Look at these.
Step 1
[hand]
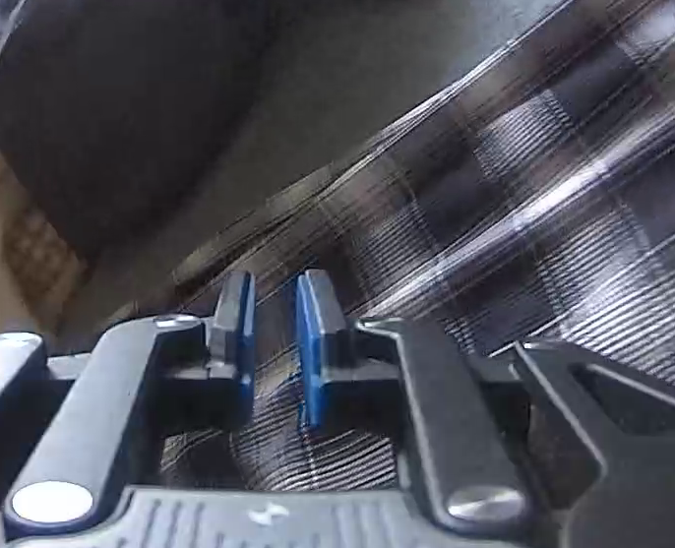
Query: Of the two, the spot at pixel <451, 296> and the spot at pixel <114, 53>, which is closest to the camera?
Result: the spot at pixel <451, 296>
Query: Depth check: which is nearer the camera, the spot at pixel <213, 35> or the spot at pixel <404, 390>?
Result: the spot at pixel <404, 390>
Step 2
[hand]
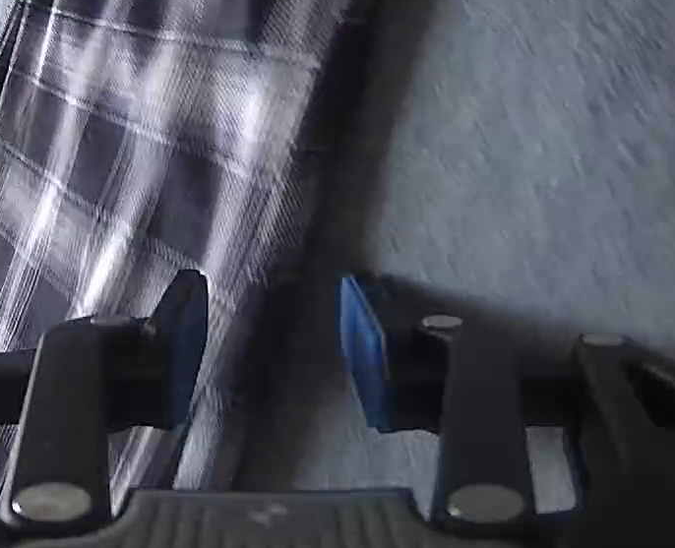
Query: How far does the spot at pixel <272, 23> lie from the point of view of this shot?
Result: ~18.0 cm
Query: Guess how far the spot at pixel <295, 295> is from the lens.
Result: ~17.1 cm
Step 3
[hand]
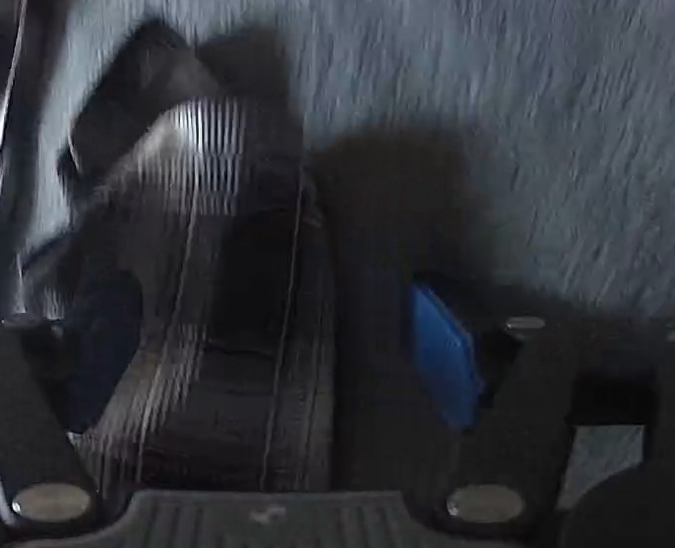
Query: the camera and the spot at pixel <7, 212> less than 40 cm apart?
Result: yes
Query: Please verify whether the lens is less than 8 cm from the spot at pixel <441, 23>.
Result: no
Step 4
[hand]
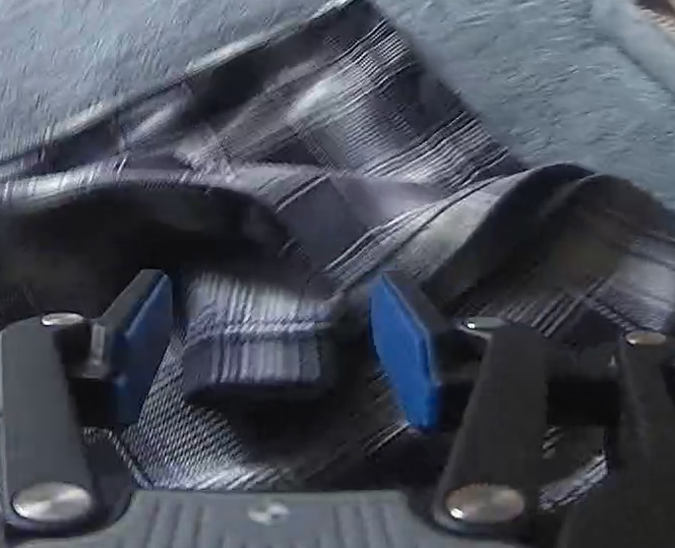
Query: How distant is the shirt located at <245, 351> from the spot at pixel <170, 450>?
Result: ~3.3 cm
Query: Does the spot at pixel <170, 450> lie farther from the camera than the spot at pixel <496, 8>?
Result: no
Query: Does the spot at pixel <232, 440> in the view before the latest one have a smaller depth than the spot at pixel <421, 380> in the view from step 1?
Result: no
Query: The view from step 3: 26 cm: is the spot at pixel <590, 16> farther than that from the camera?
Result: no
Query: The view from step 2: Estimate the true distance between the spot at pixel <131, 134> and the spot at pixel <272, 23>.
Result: ~6.2 cm
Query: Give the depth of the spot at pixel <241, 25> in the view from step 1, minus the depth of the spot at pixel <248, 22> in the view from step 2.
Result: 17.6 cm
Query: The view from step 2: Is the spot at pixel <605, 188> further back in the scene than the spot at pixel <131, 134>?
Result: no
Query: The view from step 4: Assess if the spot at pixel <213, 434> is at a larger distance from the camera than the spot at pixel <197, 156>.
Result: no
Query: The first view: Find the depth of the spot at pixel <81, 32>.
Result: ~34.7 cm
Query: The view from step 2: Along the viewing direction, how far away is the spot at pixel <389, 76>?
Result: ~16.7 cm
